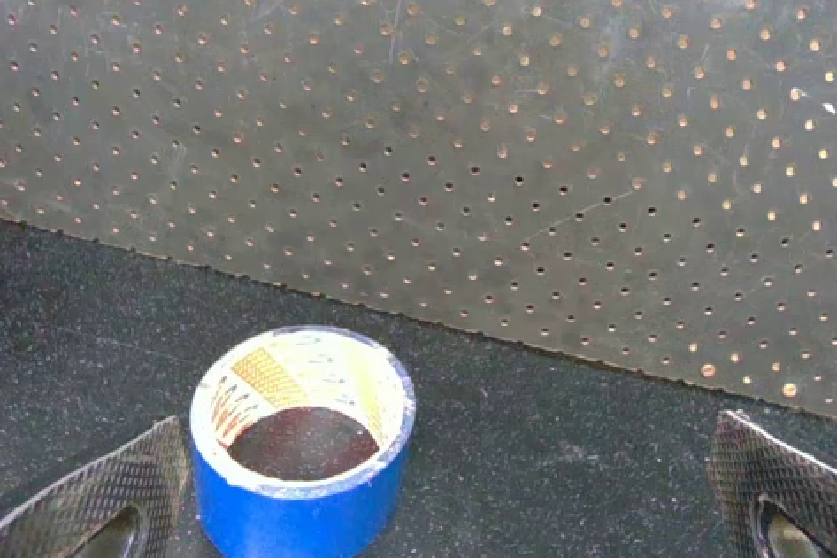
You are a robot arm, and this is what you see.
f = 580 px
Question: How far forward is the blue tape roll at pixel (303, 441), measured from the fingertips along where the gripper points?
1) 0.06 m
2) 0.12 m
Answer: 2)

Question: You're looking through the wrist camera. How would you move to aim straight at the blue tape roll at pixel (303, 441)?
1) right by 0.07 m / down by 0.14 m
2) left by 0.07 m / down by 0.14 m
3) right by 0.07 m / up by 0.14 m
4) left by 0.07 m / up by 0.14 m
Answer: 2)

